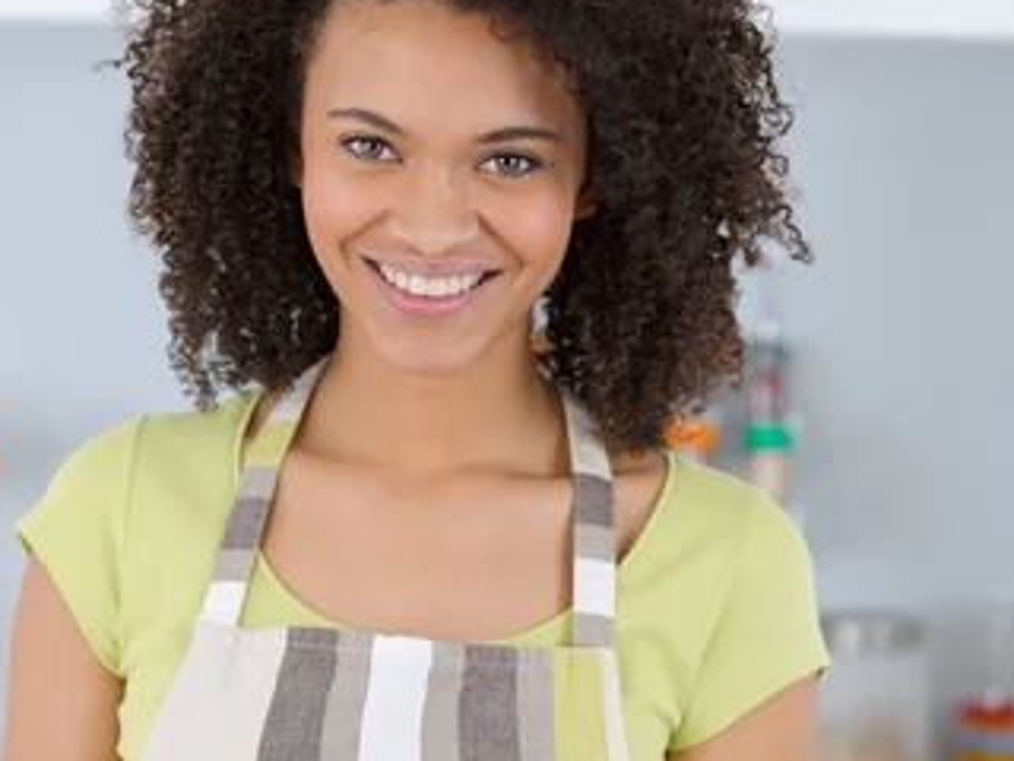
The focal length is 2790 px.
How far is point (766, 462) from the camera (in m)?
2.71
